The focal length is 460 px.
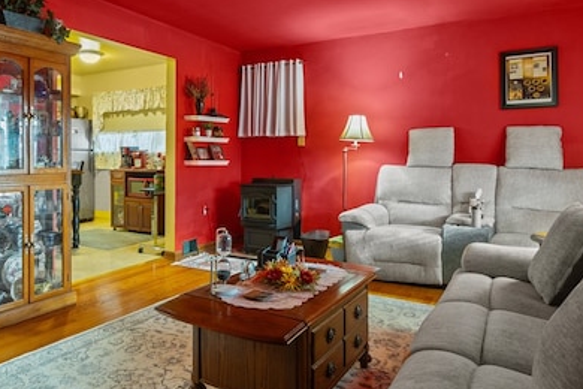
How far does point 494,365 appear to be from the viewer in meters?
1.67

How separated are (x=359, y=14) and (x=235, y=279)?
10.4 ft

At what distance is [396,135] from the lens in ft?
17.2

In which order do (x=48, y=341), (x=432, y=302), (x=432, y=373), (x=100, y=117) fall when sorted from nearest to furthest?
(x=432, y=373)
(x=48, y=341)
(x=432, y=302)
(x=100, y=117)

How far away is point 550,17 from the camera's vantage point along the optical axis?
4633mm

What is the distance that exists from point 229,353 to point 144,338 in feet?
3.25

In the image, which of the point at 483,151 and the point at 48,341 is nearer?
the point at 48,341

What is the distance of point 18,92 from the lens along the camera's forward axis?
2845 millimetres

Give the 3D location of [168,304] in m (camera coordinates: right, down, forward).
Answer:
(-0.55, 0.49, 2.01)

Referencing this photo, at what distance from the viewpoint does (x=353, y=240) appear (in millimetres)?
4333

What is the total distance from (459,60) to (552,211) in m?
1.69

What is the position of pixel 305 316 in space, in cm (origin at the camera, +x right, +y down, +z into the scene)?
(4, 48, 191)

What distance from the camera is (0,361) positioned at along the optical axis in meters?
2.35

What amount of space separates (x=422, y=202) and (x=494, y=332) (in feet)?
9.79

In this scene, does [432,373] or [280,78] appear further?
[280,78]

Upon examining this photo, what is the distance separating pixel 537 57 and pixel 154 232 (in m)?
4.43

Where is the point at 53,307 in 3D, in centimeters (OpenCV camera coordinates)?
(-171, 81, 313)

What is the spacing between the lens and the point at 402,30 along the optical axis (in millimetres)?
5110

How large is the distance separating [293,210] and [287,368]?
137 inches

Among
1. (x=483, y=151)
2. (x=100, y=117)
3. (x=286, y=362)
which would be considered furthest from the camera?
(x=100, y=117)

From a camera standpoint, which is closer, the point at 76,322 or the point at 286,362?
the point at 286,362

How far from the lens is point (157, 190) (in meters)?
5.63

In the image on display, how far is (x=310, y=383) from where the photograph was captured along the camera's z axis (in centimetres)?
194
